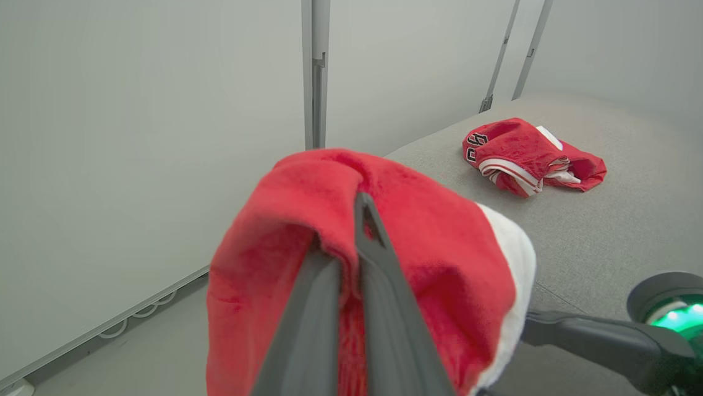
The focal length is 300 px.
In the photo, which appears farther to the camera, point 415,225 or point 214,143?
point 214,143

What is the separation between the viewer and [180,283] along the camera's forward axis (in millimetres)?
678

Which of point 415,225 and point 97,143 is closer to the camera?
point 415,225

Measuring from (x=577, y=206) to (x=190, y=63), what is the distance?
0.663 m

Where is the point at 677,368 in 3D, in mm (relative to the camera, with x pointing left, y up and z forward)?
(-120, -63, 104)

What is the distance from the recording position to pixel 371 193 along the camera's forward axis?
3.88 inches

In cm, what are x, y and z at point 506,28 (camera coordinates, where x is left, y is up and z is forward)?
(-69.4, 76.0, 128.0)

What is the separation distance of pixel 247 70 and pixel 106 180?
11.75 inches

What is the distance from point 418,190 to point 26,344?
0.736m

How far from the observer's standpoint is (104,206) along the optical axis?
0.490 m

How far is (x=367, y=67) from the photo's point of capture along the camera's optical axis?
2.581 feet

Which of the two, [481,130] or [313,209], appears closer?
[313,209]

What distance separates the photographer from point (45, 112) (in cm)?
38.2

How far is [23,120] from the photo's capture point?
1.210 ft

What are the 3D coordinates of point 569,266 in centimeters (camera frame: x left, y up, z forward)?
(-28.1, -8.8, 38.3)

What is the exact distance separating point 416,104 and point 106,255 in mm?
942

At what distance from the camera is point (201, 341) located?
0.647 m

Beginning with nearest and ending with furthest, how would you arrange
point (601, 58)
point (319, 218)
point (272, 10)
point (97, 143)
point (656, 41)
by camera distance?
point (319, 218) < point (97, 143) < point (272, 10) < point (656, 41) < point (601, 58)

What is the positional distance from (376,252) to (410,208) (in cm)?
3.1

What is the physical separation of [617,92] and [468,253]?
1.415m

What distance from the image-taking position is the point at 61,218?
1.483 ft

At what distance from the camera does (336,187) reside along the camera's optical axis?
8.6 cm

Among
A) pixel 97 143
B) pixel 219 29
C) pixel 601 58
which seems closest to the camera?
pixel 97 143
